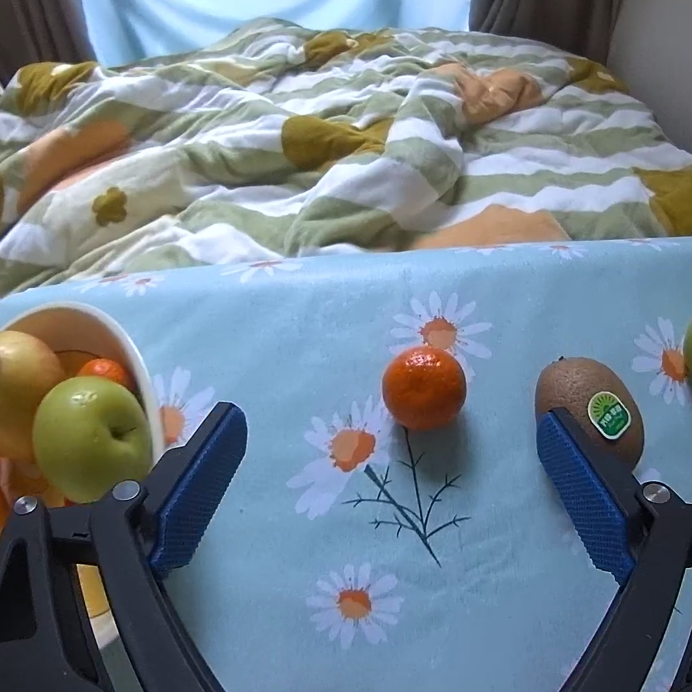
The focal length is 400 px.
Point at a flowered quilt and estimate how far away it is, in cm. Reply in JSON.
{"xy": [282, 140], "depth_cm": 55.3}
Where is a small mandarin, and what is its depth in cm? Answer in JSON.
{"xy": [423, 384], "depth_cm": 16.4}
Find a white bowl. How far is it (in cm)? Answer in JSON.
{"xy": [68, 326], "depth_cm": 17.9}
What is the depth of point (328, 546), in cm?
15.0
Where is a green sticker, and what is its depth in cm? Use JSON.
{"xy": [608, 414], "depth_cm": 14.8}
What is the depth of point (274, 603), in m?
0.133
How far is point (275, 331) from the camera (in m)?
0.212
